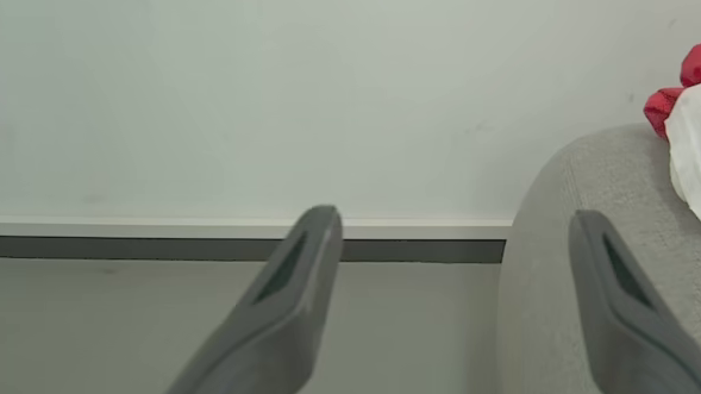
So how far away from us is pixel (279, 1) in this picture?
65.4 cm
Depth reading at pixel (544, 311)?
35.2 cm
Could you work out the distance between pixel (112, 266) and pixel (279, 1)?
46.3 cm
